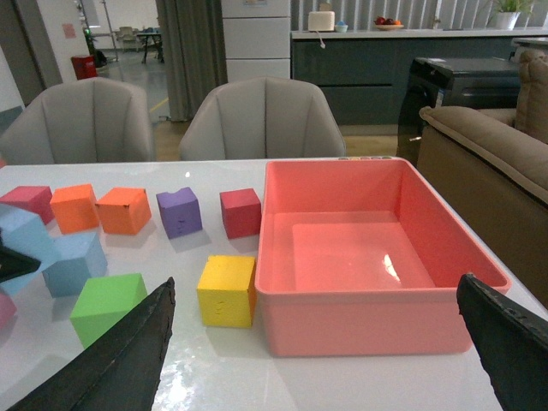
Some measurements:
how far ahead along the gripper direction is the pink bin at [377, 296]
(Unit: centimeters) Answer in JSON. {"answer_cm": 15.8}
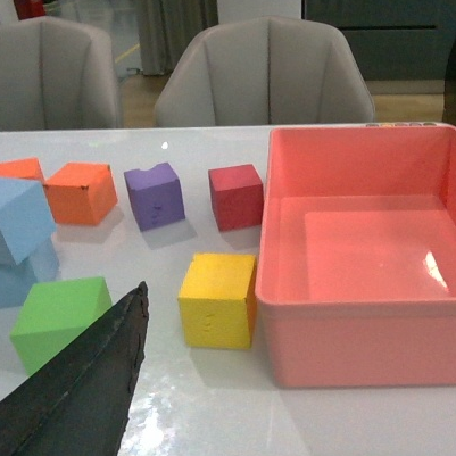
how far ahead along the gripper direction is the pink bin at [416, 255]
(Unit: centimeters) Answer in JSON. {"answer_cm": 34.0}
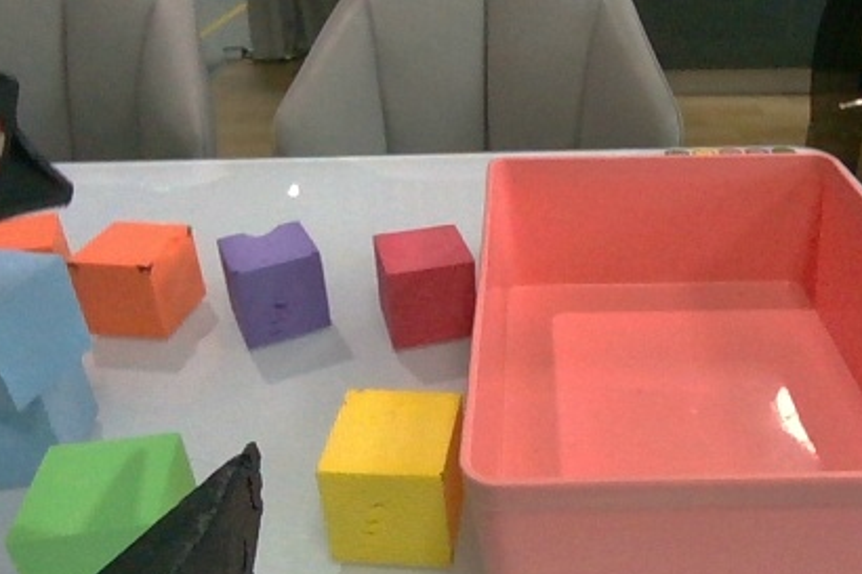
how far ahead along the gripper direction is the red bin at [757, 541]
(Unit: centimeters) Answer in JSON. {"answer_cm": 16.0}
